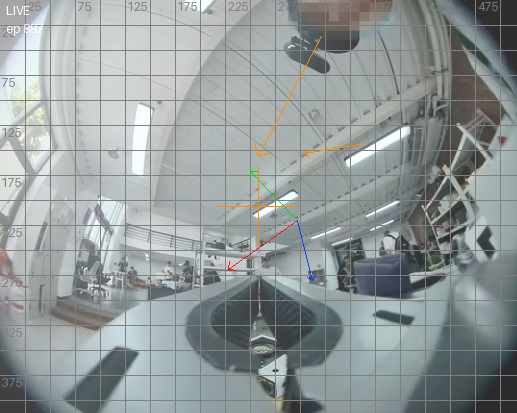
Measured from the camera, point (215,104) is 4.2 feet away.
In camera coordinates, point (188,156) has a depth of 6.1 feet.
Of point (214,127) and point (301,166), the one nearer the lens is point (214,127).
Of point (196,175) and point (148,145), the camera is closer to point (148,145).
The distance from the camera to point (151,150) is 5.3 feet.
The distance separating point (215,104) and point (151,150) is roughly 4.3 feet.
